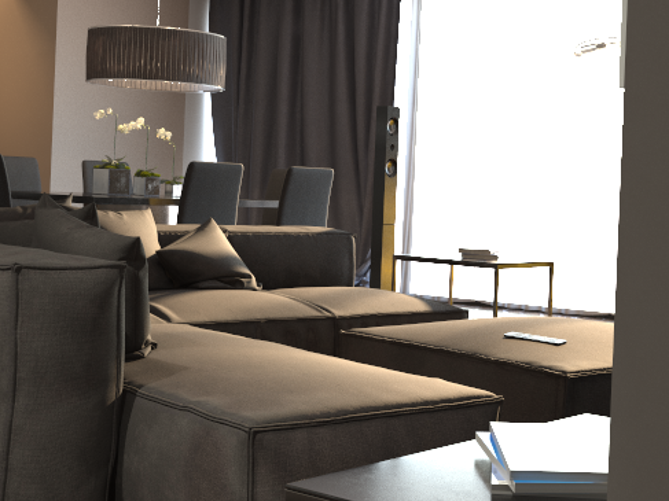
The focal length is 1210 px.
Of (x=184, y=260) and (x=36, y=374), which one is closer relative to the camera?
(x=36, y=374)

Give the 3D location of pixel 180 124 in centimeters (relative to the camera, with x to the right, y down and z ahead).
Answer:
(-127, -106, 1026)

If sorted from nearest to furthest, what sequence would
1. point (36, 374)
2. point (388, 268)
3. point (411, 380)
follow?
point (36, 374)
point (411, 380)
point (388, 268)

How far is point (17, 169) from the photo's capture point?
7680mm

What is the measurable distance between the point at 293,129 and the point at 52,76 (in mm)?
1908

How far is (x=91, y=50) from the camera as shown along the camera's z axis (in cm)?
705

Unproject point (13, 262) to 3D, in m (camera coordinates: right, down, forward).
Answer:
(-0.69, 0.02, 2.70)

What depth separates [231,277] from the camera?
4.78 metres

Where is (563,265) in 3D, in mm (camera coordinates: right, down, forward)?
(1660, 111, 8646)

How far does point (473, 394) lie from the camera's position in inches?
114

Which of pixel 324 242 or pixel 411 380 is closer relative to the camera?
pixel 411 380

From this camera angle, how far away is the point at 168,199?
265 inches

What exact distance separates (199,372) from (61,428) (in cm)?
37

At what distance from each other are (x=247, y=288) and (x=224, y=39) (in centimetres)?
279

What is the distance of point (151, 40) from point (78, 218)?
143 inches

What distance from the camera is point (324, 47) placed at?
31.9ft

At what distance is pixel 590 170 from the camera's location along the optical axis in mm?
8476

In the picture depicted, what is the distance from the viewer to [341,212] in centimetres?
964

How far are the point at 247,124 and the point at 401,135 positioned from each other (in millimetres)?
1469

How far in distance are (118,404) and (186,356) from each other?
312mm

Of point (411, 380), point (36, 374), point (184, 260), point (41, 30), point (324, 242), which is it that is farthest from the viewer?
point (41, 30)

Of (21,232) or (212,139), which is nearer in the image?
(21,232)

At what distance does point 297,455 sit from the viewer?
2548mm
